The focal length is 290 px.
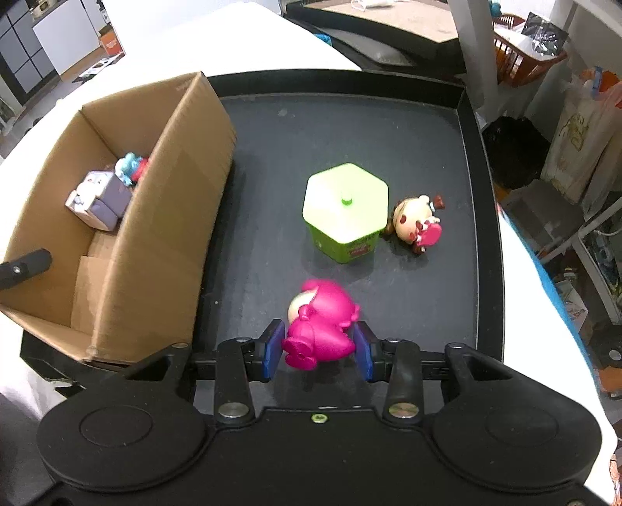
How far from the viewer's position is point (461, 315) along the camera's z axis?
0.20 meters

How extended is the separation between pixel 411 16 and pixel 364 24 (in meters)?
0.21

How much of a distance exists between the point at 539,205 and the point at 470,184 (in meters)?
0.67

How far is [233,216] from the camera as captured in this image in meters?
0.24

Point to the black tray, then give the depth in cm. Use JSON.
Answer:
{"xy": [349, 117], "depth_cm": 27.0}

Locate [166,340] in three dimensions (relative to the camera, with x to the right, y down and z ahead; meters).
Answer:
(-0.093, 0.050, 0.154)

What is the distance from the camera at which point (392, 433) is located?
0.05 m

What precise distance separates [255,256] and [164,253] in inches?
3.27

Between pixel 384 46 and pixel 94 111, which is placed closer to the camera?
pixel 94 111

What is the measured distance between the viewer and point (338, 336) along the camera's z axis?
0.13 m

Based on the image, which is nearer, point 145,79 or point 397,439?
point 397,439

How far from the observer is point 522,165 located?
19.99 inches

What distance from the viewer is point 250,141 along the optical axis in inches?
10.53

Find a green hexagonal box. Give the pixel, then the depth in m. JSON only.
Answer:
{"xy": [343, 210], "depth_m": 0.180}

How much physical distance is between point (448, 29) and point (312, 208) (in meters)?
0.58

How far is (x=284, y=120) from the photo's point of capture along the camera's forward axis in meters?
0.27

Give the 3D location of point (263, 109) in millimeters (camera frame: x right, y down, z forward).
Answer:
(-61, -162, 283)

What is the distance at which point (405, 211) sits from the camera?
0.645ft

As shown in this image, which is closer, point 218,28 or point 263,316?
point 263,316
